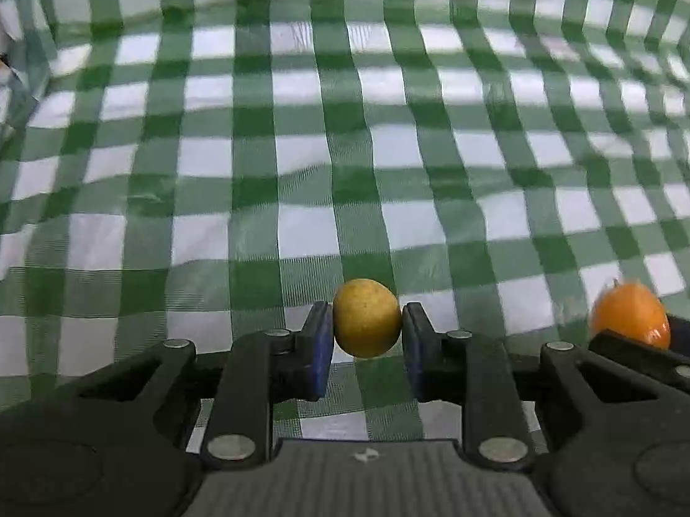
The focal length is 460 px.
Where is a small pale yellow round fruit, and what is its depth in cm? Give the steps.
Pixel: (367, 309)
Edges: (367, 278), (367, 357)
Apparent size = 357 - 278 = 79 px
True size ≈ 2.6 cm
Depth = focal length · true size / apparent size = 460 · 2.6 / 79 = 15.1 cm
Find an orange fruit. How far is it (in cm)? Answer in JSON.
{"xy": [629, 309], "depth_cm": 16.1}
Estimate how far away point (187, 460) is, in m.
0.05
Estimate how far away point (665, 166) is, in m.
0.34
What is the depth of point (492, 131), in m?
0.33
